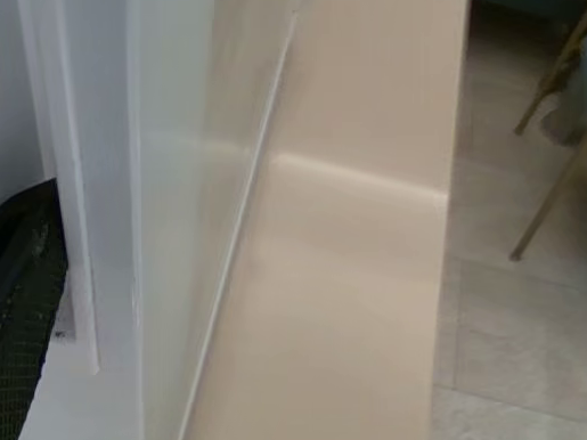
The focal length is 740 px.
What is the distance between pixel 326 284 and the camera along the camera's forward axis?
399mm

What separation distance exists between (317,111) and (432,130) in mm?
77

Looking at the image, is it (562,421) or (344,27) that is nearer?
(344,27)

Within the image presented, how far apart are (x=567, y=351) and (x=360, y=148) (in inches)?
53.96

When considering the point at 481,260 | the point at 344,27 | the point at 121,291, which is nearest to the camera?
the point at 121,291

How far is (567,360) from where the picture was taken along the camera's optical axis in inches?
65.09

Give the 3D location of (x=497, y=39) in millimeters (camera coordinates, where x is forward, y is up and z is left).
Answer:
(2355, 569, -640)

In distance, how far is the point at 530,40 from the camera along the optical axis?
2381mm

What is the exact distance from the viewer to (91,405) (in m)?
0.167

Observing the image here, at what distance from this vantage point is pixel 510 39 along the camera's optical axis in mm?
2369

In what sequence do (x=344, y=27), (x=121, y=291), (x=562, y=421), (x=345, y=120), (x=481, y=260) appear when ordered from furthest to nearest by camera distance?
(x=481, y=260) → (x=562, y=421) → (x=344, y=27) → (x=345, y=120) → (x=121, y=291)

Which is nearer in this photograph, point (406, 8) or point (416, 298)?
point (416, 298)

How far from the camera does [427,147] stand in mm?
483

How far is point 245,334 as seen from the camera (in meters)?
0.371

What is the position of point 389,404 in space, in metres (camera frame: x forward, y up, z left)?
(0.356, -0.088, -0.046)

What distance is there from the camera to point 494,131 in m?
2.084

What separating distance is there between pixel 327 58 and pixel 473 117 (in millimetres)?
1639

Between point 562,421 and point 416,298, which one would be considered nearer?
point 416,298

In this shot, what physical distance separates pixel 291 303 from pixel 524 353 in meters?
1.382

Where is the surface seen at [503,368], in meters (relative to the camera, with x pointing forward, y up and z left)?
(1.609, -0.321, -0.454)

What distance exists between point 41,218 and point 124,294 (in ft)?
0.087

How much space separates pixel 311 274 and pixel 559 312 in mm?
1473

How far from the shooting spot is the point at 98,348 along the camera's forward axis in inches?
5.79
